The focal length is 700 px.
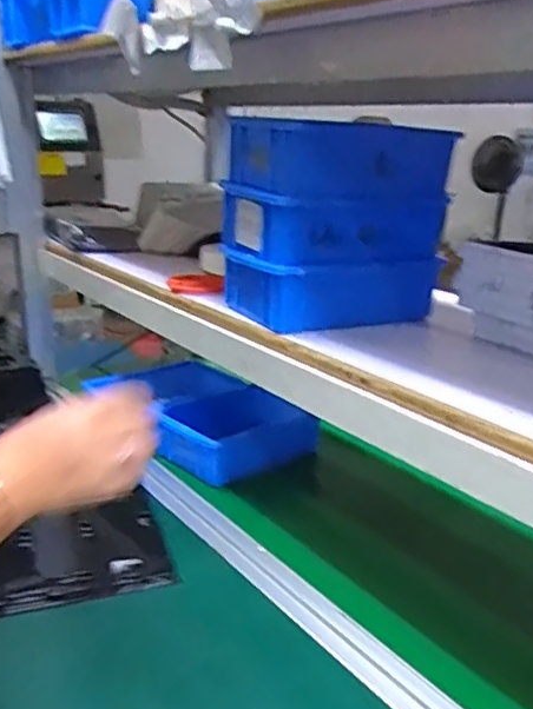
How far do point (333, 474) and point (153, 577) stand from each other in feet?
1.30

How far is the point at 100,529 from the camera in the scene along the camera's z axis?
2.331 ft

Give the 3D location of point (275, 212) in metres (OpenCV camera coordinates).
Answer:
(0.007, -0.122, 0.604)

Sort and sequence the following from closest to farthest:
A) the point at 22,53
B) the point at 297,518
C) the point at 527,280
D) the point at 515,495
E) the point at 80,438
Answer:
the point at 515,495, the point at 80,438, the point at 527,280, the point at 22,53, the point at 297,518

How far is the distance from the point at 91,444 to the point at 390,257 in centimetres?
32.2

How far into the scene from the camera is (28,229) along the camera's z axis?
104.4cm

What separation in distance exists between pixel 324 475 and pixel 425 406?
489 millimetres

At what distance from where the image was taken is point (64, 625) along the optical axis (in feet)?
1.80

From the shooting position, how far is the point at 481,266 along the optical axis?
599 millimetres

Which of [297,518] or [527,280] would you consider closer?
[527,280]

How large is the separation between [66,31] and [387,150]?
402mm

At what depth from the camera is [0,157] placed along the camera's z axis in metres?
0.85

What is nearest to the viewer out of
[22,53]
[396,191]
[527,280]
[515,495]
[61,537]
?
[515,495]

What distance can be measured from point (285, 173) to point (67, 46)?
0.34 meters

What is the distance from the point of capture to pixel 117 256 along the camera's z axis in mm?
983

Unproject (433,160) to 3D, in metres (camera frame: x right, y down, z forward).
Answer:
(0.150, -0.174, 0.638)

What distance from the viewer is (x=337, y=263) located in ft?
2.06

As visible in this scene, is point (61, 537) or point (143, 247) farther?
point (143, 247)

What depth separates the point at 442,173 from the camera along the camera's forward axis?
0.65 m

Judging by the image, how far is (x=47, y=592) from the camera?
0.61 m

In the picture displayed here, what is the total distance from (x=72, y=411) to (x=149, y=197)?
60.2 centimetres

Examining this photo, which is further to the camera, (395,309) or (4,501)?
(395,309)

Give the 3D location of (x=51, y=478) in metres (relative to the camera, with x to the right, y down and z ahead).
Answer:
(-0.154, 0.089, 0.492)
